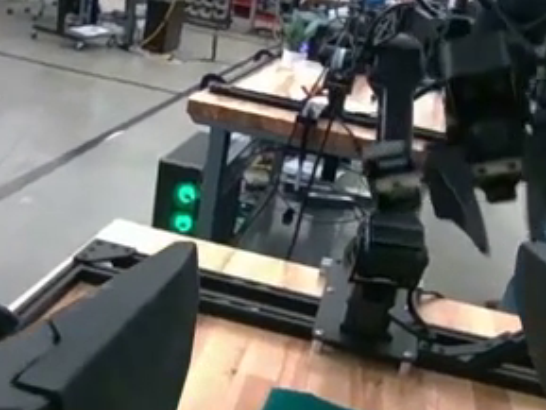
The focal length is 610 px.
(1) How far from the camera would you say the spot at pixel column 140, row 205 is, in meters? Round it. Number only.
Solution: 3.11
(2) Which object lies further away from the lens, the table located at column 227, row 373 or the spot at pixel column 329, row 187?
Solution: spot at pixel column 329, row 187
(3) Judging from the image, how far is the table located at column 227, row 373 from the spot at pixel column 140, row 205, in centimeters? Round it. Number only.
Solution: 251
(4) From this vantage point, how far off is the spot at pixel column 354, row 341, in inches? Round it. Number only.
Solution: 29
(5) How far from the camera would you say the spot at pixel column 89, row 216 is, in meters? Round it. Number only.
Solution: 2.92
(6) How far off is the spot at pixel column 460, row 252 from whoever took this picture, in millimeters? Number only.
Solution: 3047
